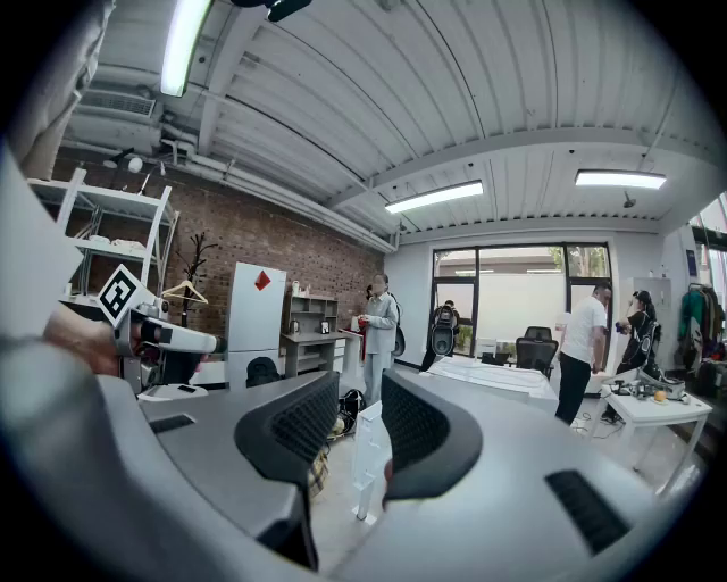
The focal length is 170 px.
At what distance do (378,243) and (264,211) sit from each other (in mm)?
2210

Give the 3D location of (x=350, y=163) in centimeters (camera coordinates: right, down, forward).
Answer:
(-17.2, -152.2, 181.2)

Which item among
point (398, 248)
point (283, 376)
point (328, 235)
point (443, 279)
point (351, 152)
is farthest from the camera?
point (398, 248)

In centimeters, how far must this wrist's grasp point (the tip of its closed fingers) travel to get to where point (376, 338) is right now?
172.8

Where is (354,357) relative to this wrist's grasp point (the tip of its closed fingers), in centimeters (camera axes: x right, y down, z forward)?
(-15.2, 108.9, 261.5)

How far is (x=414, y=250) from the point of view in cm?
379.9

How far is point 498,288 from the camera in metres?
2.788

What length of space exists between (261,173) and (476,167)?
9.134 feet

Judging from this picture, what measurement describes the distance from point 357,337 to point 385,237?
2477 millimetres

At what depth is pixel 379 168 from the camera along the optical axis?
1871 mm

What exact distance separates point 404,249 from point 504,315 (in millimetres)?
2533

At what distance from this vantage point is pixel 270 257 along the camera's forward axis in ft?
7.235

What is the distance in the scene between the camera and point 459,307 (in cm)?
322.0

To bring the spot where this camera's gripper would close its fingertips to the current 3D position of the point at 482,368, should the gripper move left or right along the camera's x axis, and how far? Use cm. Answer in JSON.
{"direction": "right", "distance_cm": 47.9}

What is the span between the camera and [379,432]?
1.034 ft

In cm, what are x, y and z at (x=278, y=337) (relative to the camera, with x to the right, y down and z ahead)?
(-93.3, 52.9, 172.2)

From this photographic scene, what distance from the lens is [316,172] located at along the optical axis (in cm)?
199.5

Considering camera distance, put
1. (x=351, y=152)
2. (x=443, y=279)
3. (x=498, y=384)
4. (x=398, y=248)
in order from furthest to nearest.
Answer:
(x=398, y=248) > (x=443, y=279) > (x=351, y=152) > (x=498, y=384)

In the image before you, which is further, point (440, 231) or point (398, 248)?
point (398, 248)

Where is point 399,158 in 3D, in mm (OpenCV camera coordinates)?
(396, -1486, 1671)

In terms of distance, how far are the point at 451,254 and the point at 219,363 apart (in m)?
4.424

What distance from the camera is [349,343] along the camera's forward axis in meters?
2.842

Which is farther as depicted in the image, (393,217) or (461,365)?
(393,217)

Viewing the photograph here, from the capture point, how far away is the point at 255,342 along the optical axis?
152.7 cm

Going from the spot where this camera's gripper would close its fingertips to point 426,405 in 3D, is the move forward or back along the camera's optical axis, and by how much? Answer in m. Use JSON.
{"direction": "back", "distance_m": 0.043}

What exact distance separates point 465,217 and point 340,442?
3618 mm
